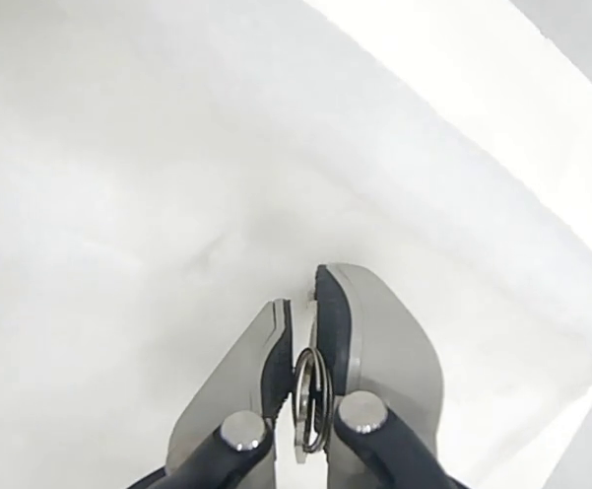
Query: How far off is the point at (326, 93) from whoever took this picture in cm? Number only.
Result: 16.8
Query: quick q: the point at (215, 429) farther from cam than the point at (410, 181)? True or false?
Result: false
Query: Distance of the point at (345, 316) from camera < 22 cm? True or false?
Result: true
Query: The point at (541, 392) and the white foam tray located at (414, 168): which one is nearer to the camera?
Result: white foam tray located at (414, 168)
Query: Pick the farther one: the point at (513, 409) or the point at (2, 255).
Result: point at (513, 409)
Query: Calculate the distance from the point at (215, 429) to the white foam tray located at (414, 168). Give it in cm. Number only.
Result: 13.2
